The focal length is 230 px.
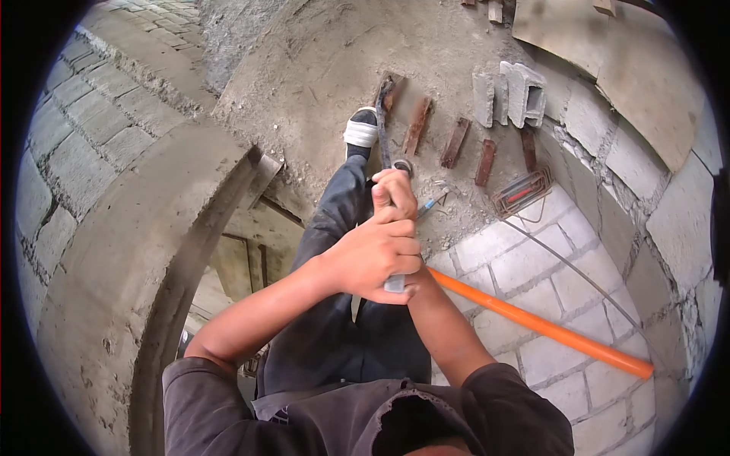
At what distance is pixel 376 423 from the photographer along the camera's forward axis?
5.09 inches

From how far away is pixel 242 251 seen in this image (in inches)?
49.21

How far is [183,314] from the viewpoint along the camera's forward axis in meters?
0.43

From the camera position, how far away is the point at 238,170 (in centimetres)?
72.9

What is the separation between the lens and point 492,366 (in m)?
0.28

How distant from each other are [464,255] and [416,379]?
2.879ft

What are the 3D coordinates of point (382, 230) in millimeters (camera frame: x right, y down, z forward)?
(12, 2, 272)

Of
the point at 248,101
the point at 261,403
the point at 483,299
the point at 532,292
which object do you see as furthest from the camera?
the point at 483,299

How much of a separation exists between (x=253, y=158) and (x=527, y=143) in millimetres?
1146

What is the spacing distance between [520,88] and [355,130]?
0.58 metres

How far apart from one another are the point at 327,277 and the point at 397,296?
8.9 centimetres

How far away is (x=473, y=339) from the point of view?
13.31 inches

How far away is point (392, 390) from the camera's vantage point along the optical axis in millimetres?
173

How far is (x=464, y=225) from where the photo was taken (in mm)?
1184

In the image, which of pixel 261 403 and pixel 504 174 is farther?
pixel 504 174

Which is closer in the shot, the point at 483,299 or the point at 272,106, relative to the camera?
the point at 272,106

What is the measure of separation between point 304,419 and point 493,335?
961 millimetres

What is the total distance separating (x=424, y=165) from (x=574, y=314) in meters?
0.90

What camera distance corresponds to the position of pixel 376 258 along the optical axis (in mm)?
262

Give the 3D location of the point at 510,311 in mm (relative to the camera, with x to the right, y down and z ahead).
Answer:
(604, 362, 846)

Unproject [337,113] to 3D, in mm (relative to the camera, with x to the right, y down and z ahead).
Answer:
(-129, -421, 776)

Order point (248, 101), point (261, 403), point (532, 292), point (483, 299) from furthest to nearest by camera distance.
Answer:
point (483, 299) > point (532, 292) > point (248, 101) > point (261, 403)
